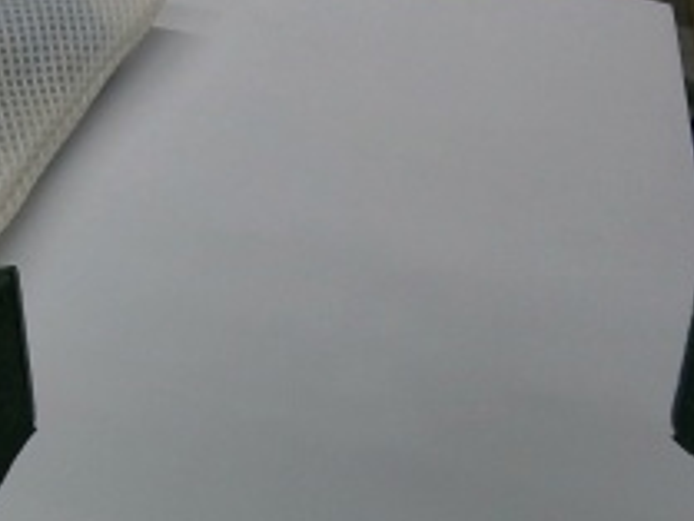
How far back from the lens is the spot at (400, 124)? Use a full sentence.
Looking through the camera, the spot at (400, 124) is about 10.7 inches away.
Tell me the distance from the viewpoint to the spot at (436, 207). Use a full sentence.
The camera is separated from the spot at (436, 207) by 9.7 inches.
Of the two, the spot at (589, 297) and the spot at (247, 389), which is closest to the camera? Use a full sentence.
Between the spot at (589, 297) and the spot at (247, 389), the one that comes first in depth is the spot at (247, 389).
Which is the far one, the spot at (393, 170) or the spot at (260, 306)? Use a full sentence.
As for the spot at (393, 170) and the spot at (260, 306), the farther away is the spot at (393, 170).
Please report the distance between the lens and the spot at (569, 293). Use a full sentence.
The image puts the spot at (569, 293) at a depth of 8.8 inches.
